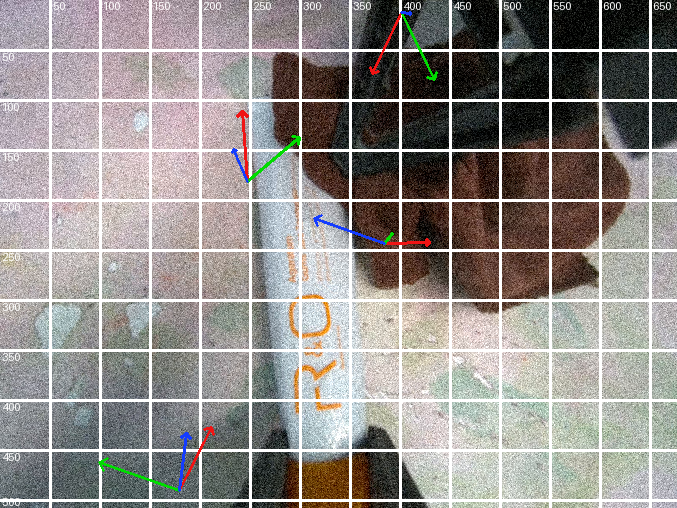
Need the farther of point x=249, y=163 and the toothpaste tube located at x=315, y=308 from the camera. point x=249, y=163
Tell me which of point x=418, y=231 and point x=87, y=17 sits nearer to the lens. point x=418, y=231
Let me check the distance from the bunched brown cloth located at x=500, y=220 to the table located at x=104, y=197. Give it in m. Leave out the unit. 0.174
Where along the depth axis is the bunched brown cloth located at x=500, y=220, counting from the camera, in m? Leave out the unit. 0.117
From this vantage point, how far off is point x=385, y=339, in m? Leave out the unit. 0.118
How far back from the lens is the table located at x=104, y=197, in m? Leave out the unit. 0.129
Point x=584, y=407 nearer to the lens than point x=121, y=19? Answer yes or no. yes
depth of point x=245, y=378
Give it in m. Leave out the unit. 0.110
